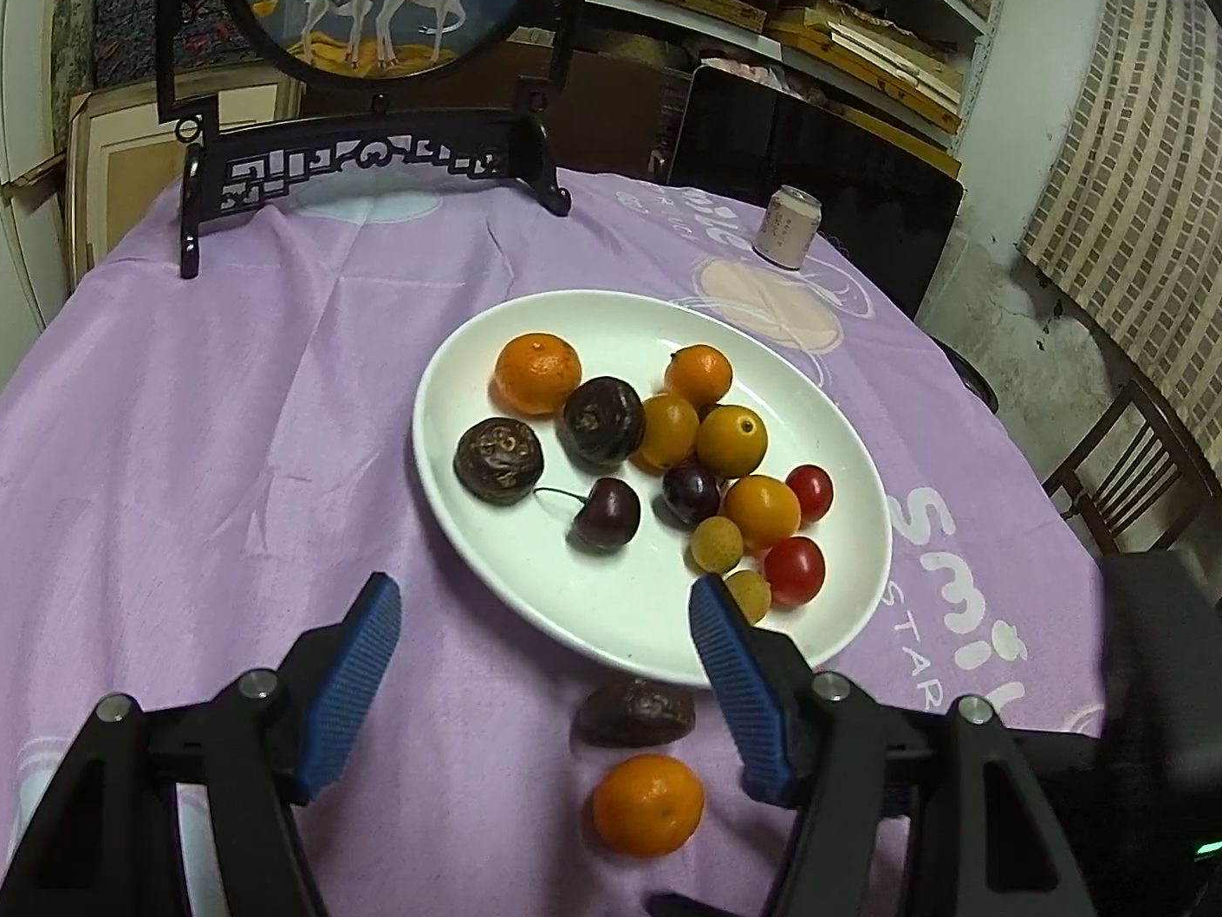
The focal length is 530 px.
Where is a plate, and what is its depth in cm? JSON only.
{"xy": [621, 605], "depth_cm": 21.4}
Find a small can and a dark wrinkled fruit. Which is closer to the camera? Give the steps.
Small can: at (790, 225), depth ≈ 52.7 cm
Dark wrinkled fruit: at (497, 465), depth ≈ 22.7 cm
Compare the depths: 22.7 < 52.7
Closer to the camera: dark wrinkled fruit
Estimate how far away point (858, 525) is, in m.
0.252
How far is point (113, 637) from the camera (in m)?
0.153
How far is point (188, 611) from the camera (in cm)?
17.3
